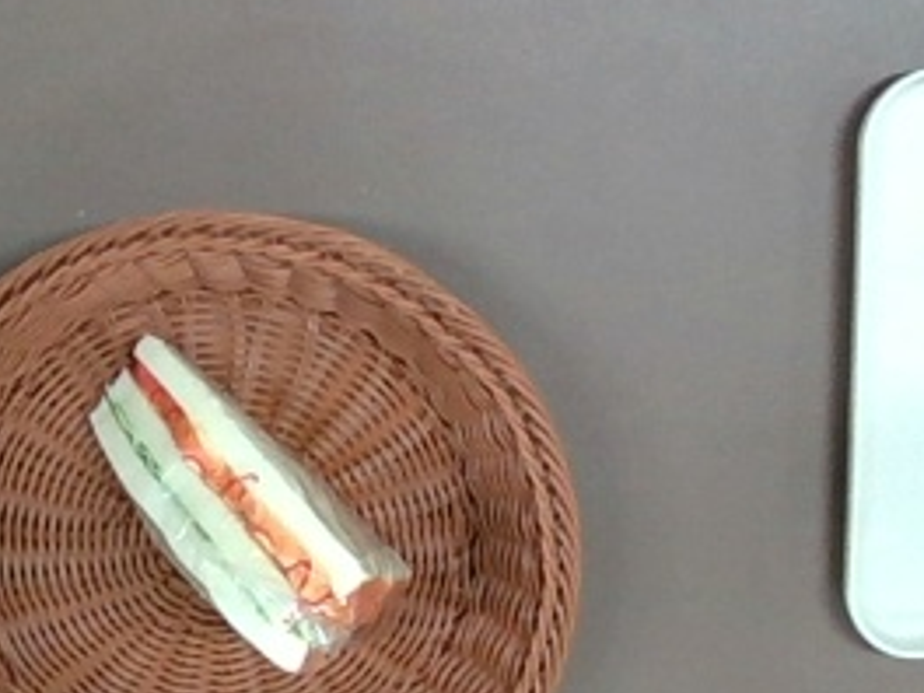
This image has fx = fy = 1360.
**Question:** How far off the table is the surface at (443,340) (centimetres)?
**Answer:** 5.8 centimeters

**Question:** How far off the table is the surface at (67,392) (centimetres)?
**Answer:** 1.5 centimeters

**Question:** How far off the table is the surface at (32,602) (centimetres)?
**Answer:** 1.6 centimeters

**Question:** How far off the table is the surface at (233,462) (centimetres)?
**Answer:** 8.5 centimeters

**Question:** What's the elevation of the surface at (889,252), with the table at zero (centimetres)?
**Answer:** 0.0 centimeters

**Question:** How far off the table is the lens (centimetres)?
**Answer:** 57.9 centimeters

